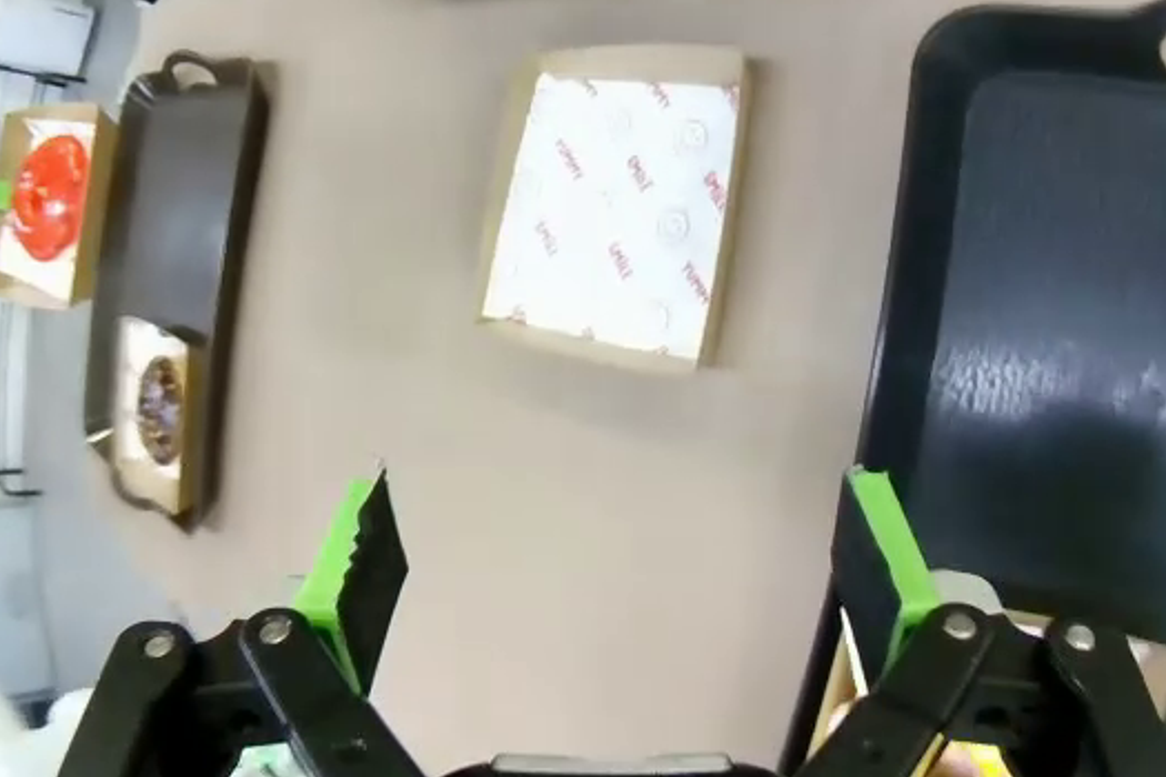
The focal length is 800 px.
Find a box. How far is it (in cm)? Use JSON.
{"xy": [620, 212], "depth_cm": 39.8}
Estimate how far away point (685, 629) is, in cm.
35.7
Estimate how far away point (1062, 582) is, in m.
0.261
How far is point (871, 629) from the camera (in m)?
0.107
